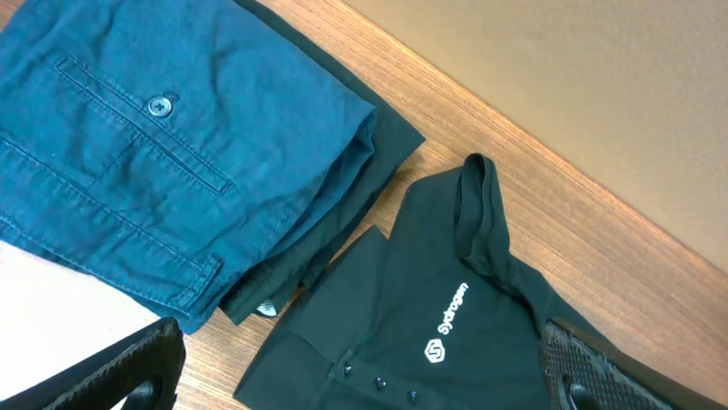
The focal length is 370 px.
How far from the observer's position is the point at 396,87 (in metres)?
0.468

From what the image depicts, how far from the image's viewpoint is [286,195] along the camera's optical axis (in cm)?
28.6

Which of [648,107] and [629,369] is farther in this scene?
[648,107]

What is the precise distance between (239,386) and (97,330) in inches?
5.08

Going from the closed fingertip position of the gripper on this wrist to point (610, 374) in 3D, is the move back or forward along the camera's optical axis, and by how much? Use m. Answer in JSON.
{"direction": "back", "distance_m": 0.026}

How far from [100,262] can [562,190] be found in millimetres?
521

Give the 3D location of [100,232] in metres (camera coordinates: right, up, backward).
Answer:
(-0.175, -0.018, -0.243)

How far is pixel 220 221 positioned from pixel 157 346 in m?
0.198

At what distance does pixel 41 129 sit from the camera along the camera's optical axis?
23.6cm

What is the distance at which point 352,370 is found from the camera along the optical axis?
1.156 feet

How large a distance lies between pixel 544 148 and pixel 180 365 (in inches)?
20.80

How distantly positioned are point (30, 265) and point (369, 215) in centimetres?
30.8

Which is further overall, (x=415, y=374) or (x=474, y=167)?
(x=474, y=167)

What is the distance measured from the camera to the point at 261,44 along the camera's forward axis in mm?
302

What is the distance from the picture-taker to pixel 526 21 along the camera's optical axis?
1.240ft

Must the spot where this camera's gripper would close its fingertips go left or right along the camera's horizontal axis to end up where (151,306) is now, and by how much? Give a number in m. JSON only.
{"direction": "left", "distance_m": 0.146}

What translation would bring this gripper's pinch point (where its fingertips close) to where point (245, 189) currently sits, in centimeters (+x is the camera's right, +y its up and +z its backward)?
(-8.9, 4.6, -18.4)

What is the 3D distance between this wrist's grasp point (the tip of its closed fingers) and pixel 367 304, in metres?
0.285

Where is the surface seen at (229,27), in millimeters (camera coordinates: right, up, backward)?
(-109, 143, -295)

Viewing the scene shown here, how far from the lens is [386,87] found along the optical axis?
46.3 centimetres

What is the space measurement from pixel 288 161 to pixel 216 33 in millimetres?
116

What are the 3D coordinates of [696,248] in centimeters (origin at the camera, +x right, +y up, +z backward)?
(49.2, -6.4, -54.0)

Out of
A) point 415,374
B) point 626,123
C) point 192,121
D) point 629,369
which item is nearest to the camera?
point 629,369

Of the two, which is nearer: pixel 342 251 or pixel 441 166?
pixel 342 251

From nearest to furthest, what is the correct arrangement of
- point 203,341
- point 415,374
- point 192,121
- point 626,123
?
point 192,121
point 203,341
point 415,374
point 626,123

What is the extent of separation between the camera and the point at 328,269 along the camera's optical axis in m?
0.378

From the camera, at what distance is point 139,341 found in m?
0.078
